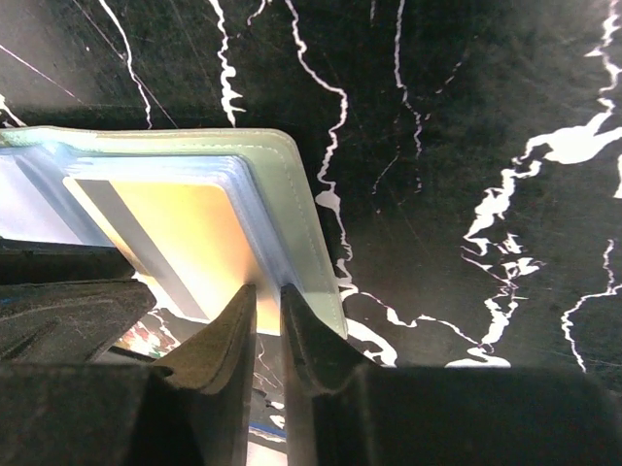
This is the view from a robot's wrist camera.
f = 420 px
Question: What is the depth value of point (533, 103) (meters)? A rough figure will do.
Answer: 0.08 m.

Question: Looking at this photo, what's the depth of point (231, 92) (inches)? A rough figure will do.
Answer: 4 in.

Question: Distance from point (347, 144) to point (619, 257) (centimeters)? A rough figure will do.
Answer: 7 cm.

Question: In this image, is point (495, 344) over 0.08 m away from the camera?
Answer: Yep.

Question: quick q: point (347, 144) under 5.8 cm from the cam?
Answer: Nope.

